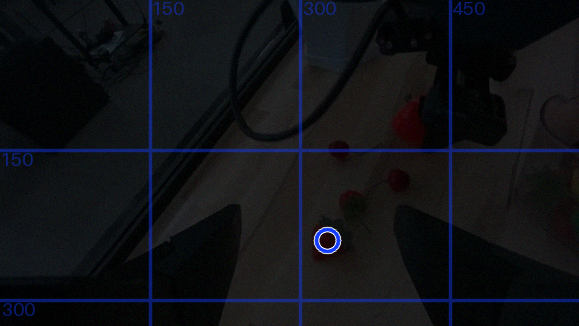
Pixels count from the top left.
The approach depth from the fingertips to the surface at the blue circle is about 0.137 meters.
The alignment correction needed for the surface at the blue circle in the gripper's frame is 0.022 meters to the right and 0.103 meters down.
